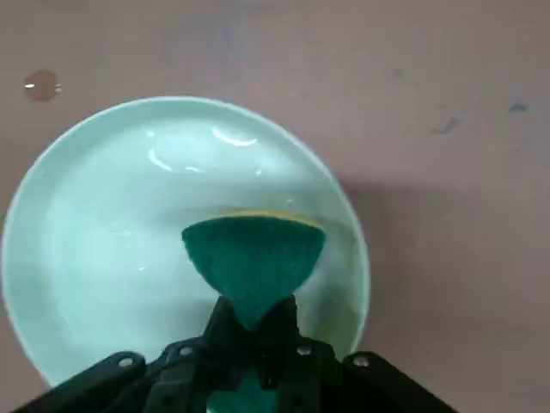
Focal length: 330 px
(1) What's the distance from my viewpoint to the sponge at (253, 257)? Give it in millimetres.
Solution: 129 millimetres
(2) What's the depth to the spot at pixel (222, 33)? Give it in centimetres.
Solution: 16.2 centimetres
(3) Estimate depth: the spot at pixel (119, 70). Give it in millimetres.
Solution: 167 millimetres
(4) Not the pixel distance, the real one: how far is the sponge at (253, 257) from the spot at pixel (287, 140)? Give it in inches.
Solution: 2.2 inches
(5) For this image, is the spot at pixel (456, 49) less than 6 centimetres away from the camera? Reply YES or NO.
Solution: NO
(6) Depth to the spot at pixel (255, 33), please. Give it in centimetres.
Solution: 16.1 centimetres
